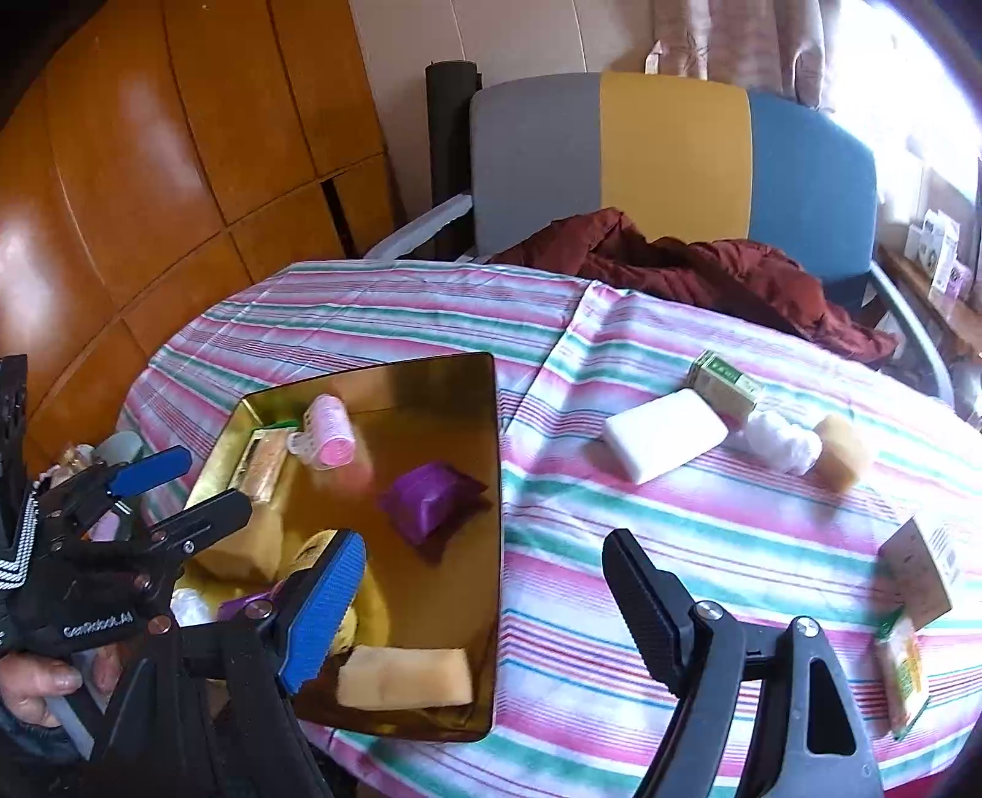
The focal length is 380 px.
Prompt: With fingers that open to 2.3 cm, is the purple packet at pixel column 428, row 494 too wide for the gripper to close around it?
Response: yes

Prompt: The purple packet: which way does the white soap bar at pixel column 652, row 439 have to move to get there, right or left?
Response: left

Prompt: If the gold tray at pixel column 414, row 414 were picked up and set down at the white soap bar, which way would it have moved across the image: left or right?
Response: right

